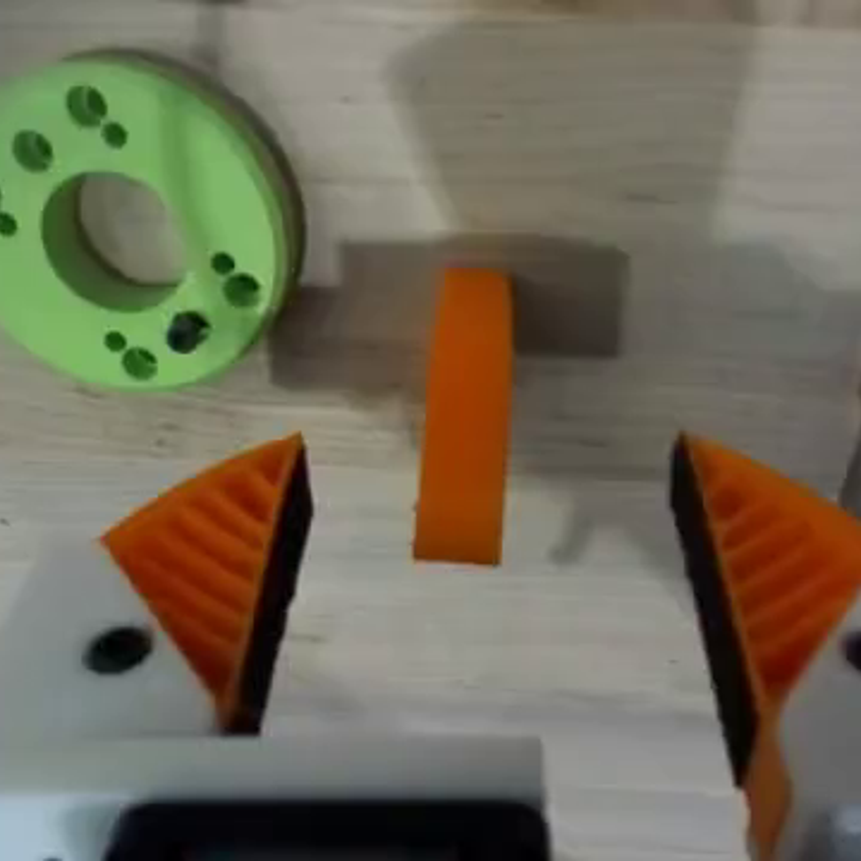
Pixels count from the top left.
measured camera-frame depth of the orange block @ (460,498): 19.2cm
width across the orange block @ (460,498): 1.8cm
